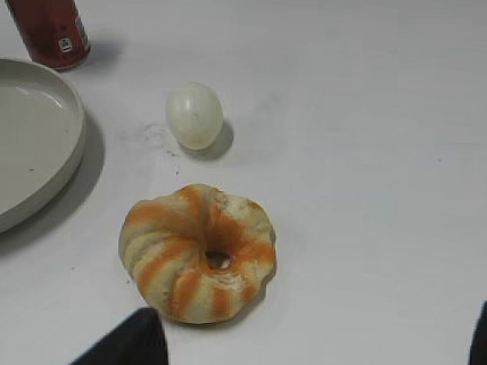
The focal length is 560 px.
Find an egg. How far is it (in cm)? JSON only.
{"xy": [195, 117], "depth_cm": 45.7}
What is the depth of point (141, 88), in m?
0.544
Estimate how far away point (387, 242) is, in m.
0.429
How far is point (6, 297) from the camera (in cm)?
40.3
